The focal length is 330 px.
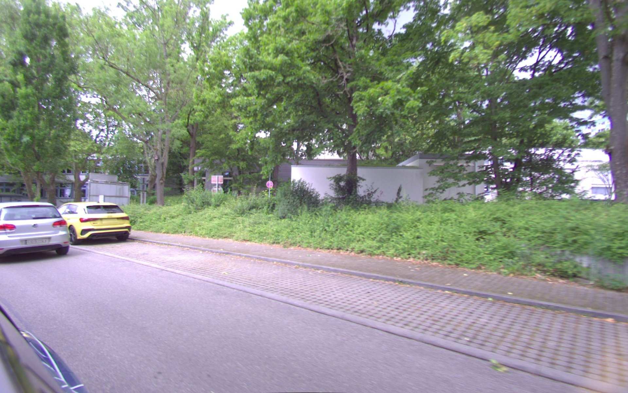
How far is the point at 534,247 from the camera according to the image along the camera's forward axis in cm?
630

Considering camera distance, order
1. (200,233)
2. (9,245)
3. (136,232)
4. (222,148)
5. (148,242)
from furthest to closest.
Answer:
(222,148) → (136,232) → (200,233) → (148,242) → (9,245)

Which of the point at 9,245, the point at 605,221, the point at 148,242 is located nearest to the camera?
the point at 605,221

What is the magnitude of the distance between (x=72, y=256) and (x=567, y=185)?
1388 cm

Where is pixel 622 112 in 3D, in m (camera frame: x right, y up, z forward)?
(7.43, 1.90, 7.73)

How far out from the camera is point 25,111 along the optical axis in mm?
14263

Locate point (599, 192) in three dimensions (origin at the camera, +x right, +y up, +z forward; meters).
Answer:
(7.55, 0.07, 8.49)

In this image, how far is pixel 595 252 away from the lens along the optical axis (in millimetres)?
5275

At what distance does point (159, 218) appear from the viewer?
15.4 m

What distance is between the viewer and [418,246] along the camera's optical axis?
25.6 feet

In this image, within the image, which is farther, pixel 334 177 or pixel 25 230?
pixel 334 177

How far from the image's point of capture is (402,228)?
8538 mm

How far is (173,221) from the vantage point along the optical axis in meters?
14.6

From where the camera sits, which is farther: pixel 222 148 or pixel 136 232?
pixel 222 148

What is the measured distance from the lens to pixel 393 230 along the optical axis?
8.51 metres

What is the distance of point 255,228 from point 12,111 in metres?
13.4

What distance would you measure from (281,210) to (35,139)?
12.1 m

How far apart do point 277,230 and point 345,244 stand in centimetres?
275

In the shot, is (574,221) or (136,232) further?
(136,232)

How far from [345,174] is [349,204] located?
1.86m

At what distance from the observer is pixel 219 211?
13990 millimetres

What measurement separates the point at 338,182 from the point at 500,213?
8.86 m

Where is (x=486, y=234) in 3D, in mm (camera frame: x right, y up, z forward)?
(3976, -857, 7314)
